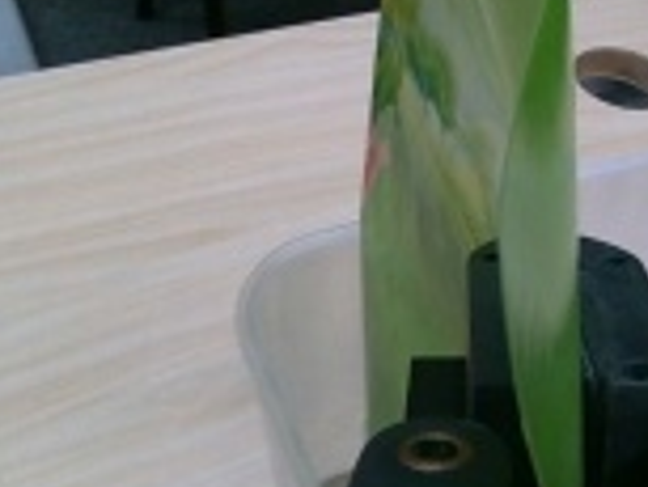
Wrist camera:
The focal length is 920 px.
Which is further off, the spot at pixel x=99, y=408 or the spot at pixel x=243, y=213? Answer in JSON. Answer: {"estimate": "spot at pixel x=243, y=213"}
Find the depth of the spot at pixel x=345, y=298. (in mm) Answer in JSON. Answer: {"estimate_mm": 230}
Using depth, how far is the spot at pixel x=27, y=44 from the spot at pixel x=277, y=412, in mm? Answer in JSON. Answer: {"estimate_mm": 1355}
Let me know whether the spot at pixel x=277, y=412 is farther from the camera than 100mm. Answer in JSON. Answer: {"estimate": true}
